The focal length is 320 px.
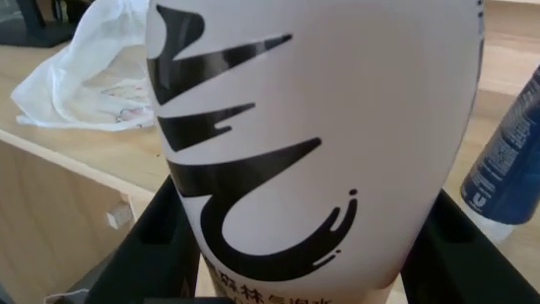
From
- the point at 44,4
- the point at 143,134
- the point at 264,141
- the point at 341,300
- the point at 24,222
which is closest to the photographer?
the point at 264,141

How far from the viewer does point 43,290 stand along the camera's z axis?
3.795 ft

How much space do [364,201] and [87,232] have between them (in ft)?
4.68

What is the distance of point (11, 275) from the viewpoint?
1.04 m

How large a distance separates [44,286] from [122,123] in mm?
1104

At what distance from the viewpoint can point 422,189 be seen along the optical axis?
0.07 metres

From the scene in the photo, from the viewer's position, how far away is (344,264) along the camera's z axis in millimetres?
73

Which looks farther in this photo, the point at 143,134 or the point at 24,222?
the point at 24,222

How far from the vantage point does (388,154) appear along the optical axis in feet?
0.20

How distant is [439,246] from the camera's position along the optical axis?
78 mm

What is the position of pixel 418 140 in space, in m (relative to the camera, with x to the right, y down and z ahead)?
(0.028, -0.002, 0.061)

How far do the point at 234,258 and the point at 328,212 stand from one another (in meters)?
0.03

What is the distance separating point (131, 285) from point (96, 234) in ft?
4.70

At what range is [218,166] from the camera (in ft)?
0.21

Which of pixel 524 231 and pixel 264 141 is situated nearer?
pixel 264 141

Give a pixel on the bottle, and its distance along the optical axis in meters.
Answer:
(311,128), 0.057 meters

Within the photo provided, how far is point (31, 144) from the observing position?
1.300ft

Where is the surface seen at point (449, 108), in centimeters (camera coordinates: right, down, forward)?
(3.3, -0.8, 6.1)
